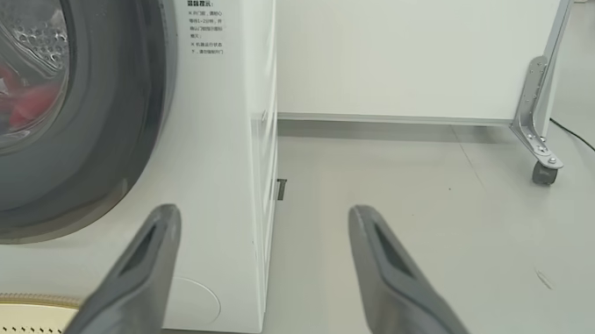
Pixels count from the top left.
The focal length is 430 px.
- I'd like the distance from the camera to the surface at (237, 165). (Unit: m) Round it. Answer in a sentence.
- It's roughly 0.43 m from the lens.
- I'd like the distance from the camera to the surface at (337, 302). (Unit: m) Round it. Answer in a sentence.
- It's roughly 0.67 m from the lens.
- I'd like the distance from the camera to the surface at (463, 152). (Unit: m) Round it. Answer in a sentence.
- It's roughly 1.07 m from the lens.
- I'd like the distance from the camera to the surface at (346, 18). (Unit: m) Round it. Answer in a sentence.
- It's roughly 0.94 m from the lens.
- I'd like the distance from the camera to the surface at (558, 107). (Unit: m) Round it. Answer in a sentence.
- It's roughly 1.30 m from the lens.
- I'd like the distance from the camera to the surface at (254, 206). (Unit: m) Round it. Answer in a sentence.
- It's roughly 0.46 m from the lens.
